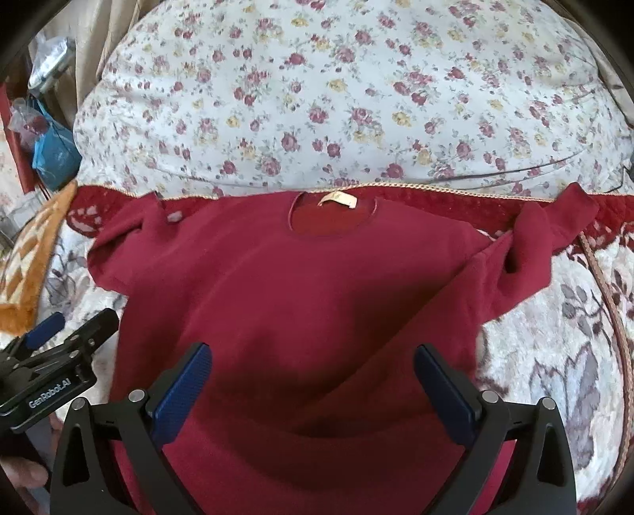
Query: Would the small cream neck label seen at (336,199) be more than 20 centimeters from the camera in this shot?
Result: yes
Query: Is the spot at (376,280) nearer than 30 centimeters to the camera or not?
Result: yes
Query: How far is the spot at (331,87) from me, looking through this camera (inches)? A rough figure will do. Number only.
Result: 11
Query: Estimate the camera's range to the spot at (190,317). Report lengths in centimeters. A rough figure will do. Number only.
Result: 19
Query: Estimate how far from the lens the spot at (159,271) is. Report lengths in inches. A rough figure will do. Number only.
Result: 8
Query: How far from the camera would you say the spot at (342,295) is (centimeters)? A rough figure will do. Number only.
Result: 19
